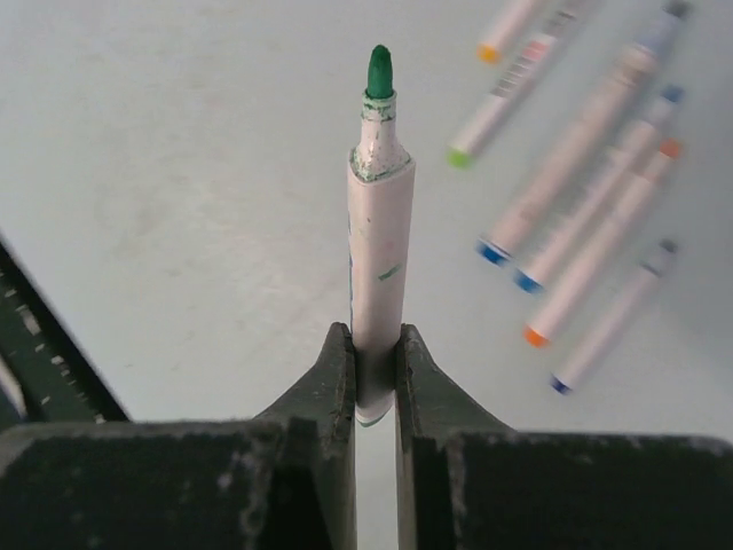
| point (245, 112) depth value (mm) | 291 |
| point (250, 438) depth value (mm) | 37 |
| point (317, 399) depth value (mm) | 90 |
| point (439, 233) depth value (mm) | 259 |
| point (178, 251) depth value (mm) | 316 |
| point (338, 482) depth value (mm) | 67 |
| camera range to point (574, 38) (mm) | 229 |
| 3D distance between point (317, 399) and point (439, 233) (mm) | 182 |
